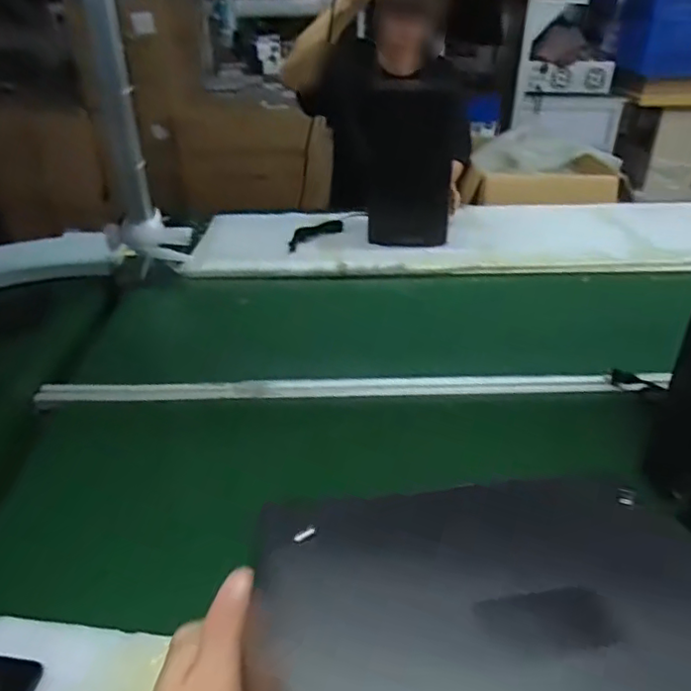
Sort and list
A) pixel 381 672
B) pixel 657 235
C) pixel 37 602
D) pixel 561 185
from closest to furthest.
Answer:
pixel 381 672, pixel 37 602, pixel 657 235, pixel 561 185

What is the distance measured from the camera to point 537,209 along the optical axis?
1.742 m

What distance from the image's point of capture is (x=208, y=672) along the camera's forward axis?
265mm

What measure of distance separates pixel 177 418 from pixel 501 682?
2.401 feet

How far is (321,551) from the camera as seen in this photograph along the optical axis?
0.235 metres

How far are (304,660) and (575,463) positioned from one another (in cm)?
69.9

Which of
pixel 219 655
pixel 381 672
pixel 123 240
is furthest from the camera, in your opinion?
pixel 123 240

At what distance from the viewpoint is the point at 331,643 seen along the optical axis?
226mm

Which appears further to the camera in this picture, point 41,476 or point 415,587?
point 41,476

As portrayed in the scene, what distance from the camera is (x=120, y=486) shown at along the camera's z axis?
846 mm

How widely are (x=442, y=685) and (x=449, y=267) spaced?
1.161 meters

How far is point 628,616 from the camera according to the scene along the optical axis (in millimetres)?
221

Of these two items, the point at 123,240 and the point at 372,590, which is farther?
the point at 123,240

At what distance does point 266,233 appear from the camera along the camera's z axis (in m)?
1.485

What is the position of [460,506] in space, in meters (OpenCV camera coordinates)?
(0.048, 0.067, 0.249)

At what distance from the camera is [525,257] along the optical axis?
1380mm

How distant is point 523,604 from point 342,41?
1384 mm

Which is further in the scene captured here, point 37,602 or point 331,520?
point 37,602

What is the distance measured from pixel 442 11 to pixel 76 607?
158.8 centimetres

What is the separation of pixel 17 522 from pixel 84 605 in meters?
0.145

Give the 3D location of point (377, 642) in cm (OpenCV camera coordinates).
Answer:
(1.2, 11.4, 22.9)

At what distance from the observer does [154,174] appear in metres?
2.438

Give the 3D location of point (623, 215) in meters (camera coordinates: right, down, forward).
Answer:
(0.762, -0.357, 1.640)
